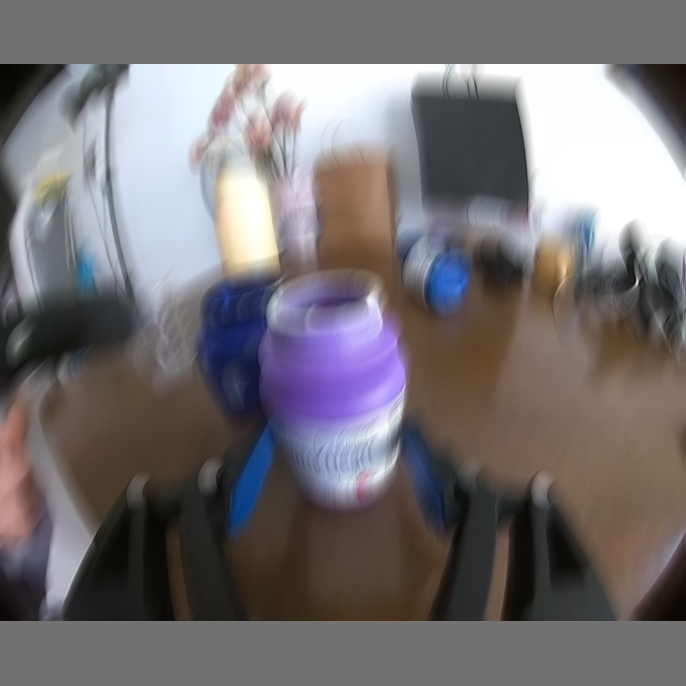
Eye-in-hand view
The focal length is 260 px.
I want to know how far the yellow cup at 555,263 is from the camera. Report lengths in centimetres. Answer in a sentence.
Looking through the camera, the yellow cup at 555,263 is about 34.2 cm away.
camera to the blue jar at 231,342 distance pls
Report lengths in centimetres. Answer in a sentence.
Seen from the camera, the blue jar at 231,342 lies at a depth of 15.0 cm.
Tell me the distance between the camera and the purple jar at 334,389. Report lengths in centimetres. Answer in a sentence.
From the lens, the purple jar at 334,389 is about 8.8 cm away.
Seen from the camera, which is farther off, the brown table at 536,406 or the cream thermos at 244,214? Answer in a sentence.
Depth comparison of the brown table at 536,406 and the cream thermos at 244,214: the farther is the cream thermos.
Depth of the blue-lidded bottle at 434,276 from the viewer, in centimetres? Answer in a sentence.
The camera depth at the blue-lidded bottle at 434,276 is 28.0 cm.
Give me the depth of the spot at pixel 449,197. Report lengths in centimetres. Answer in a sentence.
The camera is separated from the spot at pixel 449,197 by 46.9 cm.
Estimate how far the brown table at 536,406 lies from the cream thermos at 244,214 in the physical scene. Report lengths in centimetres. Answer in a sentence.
The cream thermos at 244,214 and the brown table at 536,406 are 57.5 cm apart.
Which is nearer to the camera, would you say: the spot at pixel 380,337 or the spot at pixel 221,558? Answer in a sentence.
Of the spot at pixel 380,337 and the spot at pixel 221,558, the one in front from the camera's view is the spot at pixel 221,558.
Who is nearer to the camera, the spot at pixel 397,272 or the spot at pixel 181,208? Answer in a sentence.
Between the spot at pixel 397,272 and the spot at pixel 181,208, the one closer to the camera is the spot at pixel 397,272.
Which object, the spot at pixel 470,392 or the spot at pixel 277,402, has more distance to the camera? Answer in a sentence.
Comparing the spot at pixel 470,392 with the spot at pixel 277,402, the object at greater depth is the spot at pixel 470,392.
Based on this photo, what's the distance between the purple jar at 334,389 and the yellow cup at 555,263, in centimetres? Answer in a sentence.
The distance of the purple jar at 334,389 from the yellow cup at 555,263 is about 50.9 cm.
